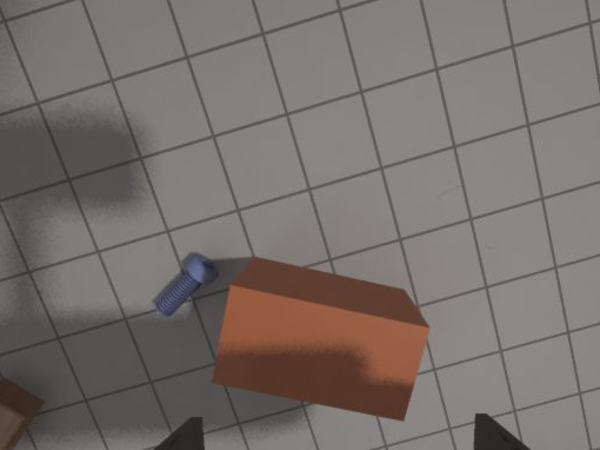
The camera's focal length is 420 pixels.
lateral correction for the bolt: left
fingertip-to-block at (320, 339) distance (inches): 1.4
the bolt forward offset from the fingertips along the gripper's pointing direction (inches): 2.4
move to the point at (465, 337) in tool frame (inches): right by 2.7, then up by 0.3, then forward by 3.0
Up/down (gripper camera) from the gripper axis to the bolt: up
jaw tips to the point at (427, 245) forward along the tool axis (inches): 3.0
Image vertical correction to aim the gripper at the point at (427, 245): up
